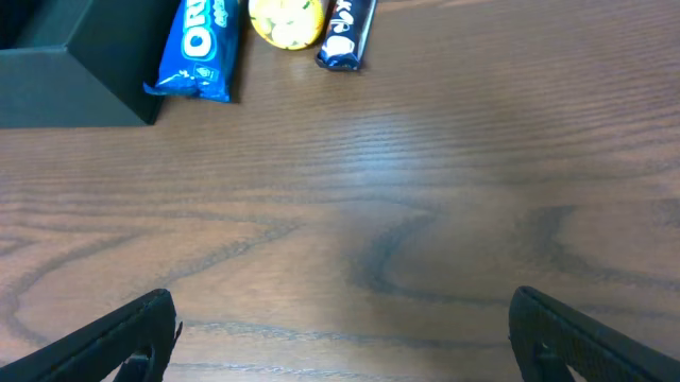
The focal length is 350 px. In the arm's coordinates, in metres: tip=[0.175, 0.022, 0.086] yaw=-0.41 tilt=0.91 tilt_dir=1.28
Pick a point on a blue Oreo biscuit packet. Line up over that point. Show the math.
Blue Oreo biscuit packet: at (202, 46)
Where the gripper would land: (366, 339)
Gap right in the image ≈ -0.111 m
Gap up in the image ≈ 0.196 m
Image right, in the arm's axes = (cos(yaw), sin(yaw)) = (cos(-0.41), sin(-0.41)) = (0.917, -0.399)
Image up, in the arm's axes = (-sin(yaw), cos(yaw)) = (0.399, 0.917)
Move = gap right · image right + gap up · image up = -0.111 · (0.917, -0.399) + 0.196 · (0.399, 0.917) = (-0.024, 0.224) m
New position = tip + move = (0.175, 0.022) + (-0.024, 0.224) = (0.151, 0.246) m
Length of the move = √((-0.024)² + 0.224²) = 0.225 m
Lined up before the move (within 0.02 m)? 0.225 ≥ 0.02, so no
